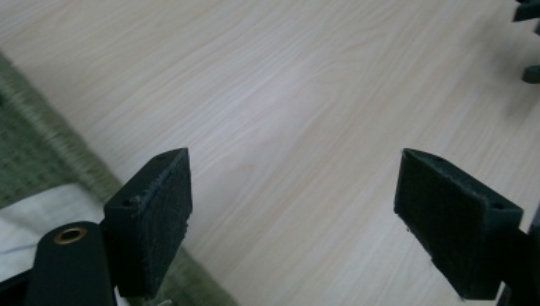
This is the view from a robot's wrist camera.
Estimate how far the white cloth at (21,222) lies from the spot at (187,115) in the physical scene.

The straight-line distance between the spot at (187,115) and the white cloth at (21,222) is 154 millimetres.

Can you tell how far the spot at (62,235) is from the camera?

The scene depth at the spot at (62,235) is 65 millimetres.

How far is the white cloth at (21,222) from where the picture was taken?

The camera sees the white cloth at (21,222) at a depth of 224 millimetres.

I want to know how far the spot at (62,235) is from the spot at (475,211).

The actual distance between the spot at (62,235) and the spot at (475,211) is close to 92 millimetres.

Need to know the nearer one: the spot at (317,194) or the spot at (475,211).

Comparing the spot at (317,194) and the spot at (475,211), the smaller distance from the camera belongs to the spot at (475,211).

